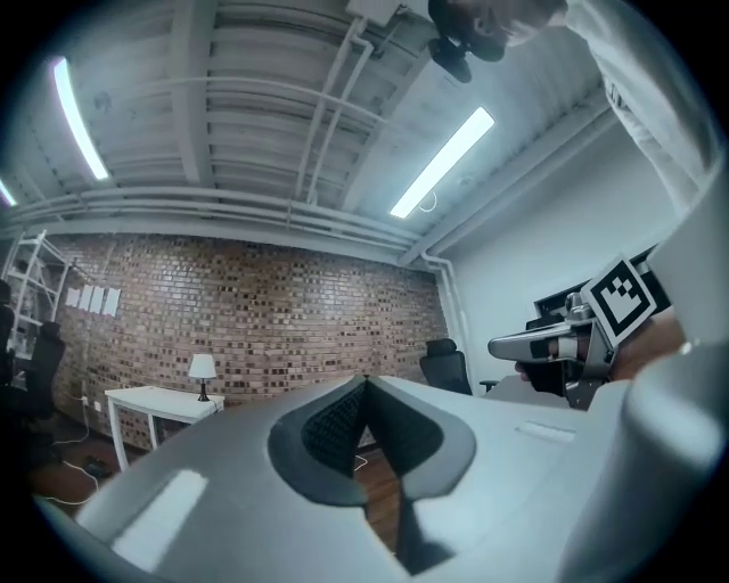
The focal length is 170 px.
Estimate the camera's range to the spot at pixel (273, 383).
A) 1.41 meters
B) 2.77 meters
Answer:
A
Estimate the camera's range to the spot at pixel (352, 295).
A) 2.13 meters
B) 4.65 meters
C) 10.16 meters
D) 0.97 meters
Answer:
A
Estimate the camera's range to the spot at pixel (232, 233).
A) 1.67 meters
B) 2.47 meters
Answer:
A
